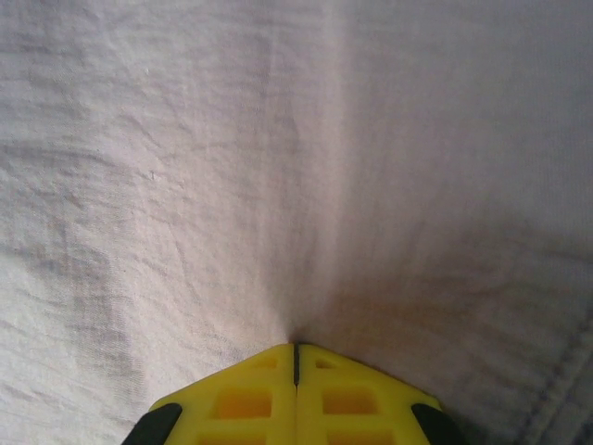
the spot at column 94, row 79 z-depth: 11.3cm.
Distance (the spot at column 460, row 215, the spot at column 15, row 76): 15.7cm.
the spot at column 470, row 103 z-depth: 6.1cm.
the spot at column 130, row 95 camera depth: 10.6cm.
